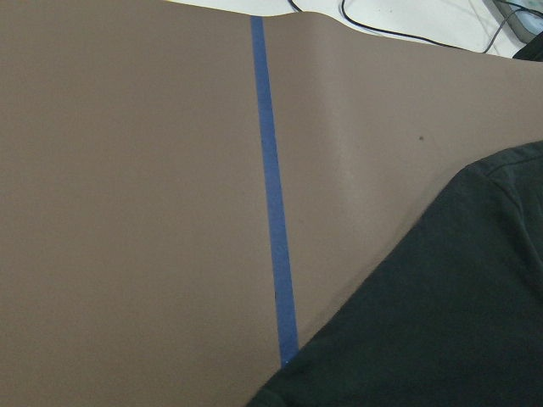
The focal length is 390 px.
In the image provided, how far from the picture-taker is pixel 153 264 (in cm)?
20.3

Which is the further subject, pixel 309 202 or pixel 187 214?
pixel 309 202

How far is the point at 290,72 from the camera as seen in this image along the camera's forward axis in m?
0.30

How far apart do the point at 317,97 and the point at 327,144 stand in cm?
4.3

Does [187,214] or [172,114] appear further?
[172,114]

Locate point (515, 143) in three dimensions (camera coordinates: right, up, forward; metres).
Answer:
(0.201, 0.051, 0.324)

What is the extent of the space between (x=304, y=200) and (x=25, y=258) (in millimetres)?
152

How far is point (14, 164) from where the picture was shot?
21.3 cm

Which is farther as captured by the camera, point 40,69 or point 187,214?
point 40,69

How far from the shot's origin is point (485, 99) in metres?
0.34

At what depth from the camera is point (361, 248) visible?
23.6cm

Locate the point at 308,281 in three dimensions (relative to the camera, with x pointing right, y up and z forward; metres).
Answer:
(0.020, -0.042, 0.218)

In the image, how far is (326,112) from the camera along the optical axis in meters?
0.29

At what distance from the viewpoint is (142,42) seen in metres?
0.28

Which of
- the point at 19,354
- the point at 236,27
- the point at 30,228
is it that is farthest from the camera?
the point at 236,27

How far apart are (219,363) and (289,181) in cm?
11.5

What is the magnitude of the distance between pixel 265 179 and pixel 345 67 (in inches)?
5.40

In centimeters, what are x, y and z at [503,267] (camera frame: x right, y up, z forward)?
(14.5, -3.9, 24.7)

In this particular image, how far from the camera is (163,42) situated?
286 millimetres

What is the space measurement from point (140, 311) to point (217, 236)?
5.5 centimetres

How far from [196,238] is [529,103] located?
331mm

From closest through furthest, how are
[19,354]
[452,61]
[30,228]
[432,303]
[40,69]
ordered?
[19,354] → [30,228] → [432,303] → [40,69] → [452,61]

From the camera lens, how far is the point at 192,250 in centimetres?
21.1
